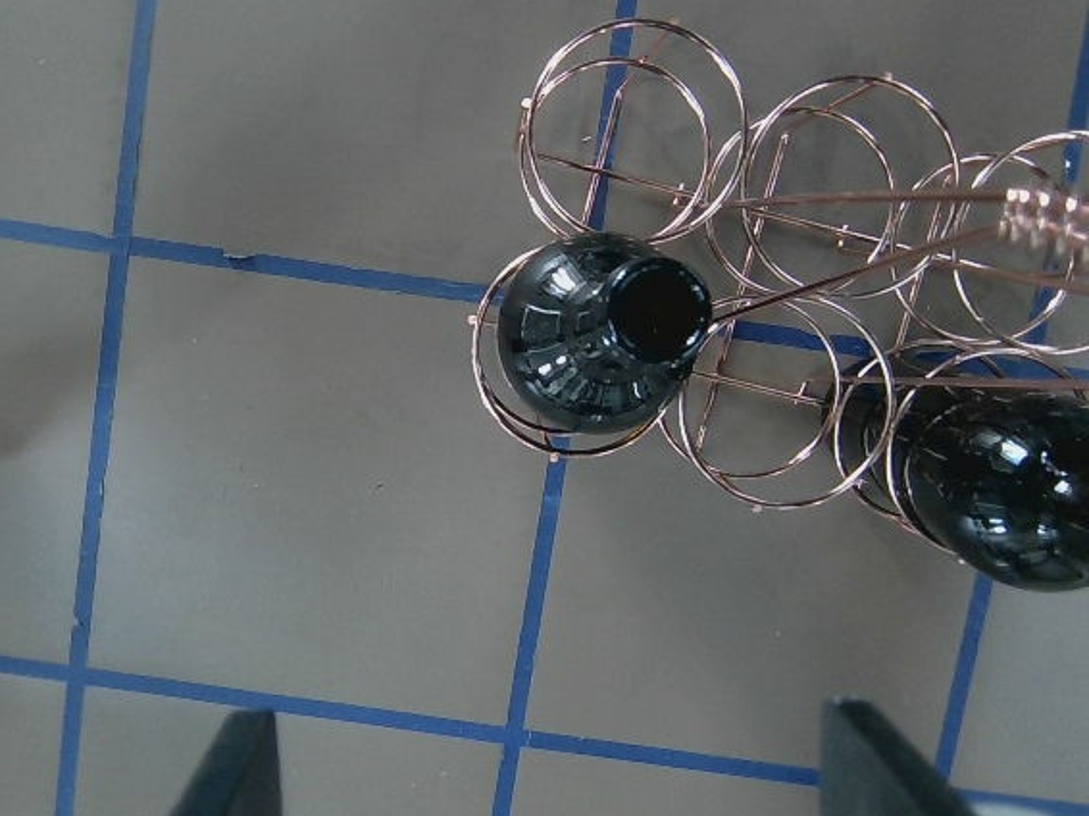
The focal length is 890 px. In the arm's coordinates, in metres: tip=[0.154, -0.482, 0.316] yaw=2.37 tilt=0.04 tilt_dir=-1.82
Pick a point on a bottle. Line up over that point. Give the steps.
Bottle: at (603, 318)
Going straight down, the gripper lands at: (514, 470)
Error right in the image: about 0.018 m
Error up in the image: about 0.073 m
Image right, in the arm's axes = (cos(yaw), sin(yaw)) = (cos(2.37), sin(2.37)) = (-0.717, 0.697)
Image up, in the arm's axes = (-sin(yaw), cos(yaw)) = (-0.697, -0.717)
Move = error right * image right + error up * image up = 0.018 * (-0.717, 0.697) + 0.073 * (-0.697, -0.717) = (-0.064, -0.040) m
Target = tip + move = (0.154, -0.482) + (-0.064, -0.040) = (0.090, -0.522) m
Length of the move = sqrt((-0.064)^2 + (-0.040)^2) = 0.075 m
Lined up already (within 0.02 m)? 0.075 >= 0.02, so no
